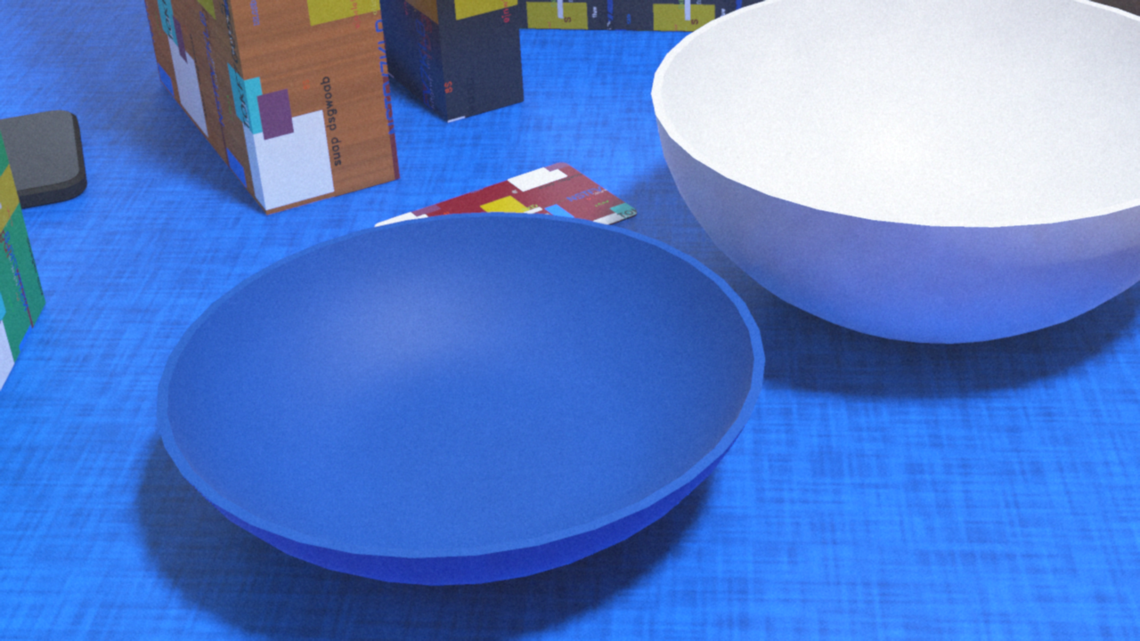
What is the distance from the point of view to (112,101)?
71.5cm

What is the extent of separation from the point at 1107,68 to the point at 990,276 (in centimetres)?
15.7

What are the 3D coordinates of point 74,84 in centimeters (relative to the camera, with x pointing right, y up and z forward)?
(-22.7, 10.8, 73.3)

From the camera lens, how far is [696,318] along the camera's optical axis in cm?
48.8

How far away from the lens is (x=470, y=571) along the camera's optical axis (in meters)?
0.391

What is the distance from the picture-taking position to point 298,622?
16.76 inches

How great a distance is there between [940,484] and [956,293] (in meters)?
0.055

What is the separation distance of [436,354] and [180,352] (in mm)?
87

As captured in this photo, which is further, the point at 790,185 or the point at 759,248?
the point at 790,185

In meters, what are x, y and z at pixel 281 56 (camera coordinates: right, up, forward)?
(-0.106, 0.097, 0.589)

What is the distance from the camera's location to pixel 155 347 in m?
0.543

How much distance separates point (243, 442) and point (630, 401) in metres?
0.116

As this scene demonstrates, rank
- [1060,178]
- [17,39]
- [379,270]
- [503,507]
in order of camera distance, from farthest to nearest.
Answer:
[17,39]
[1060,178]
[379,270]
[503,507]

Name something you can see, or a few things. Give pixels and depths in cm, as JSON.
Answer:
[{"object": "bowl", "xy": [915, 151], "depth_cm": 60.2}]

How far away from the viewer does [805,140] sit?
0.598 meters

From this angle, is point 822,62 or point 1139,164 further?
point 822,62

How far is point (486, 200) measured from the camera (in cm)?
61.8

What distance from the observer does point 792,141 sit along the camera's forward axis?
1.954 ft
